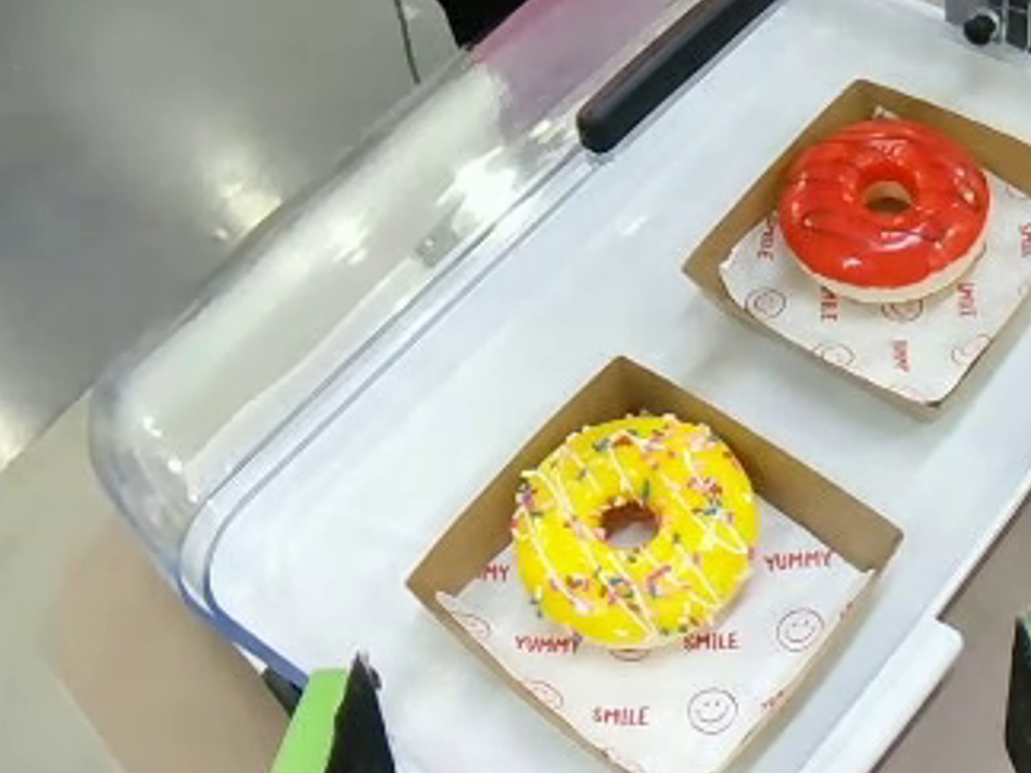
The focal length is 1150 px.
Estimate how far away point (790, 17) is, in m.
0.606
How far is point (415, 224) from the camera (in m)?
0.330
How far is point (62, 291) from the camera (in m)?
1.906
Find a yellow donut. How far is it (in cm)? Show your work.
Pixel: (625, 599)
Endpoints: (513, 532), (755, 532)
Size in pixels = 755 - 513 = 242 px
True size ≈ 9.1 cm
Distance = focal length × true size / size in pixels = 1150 × 9.1 / 242 = 43.2 cm
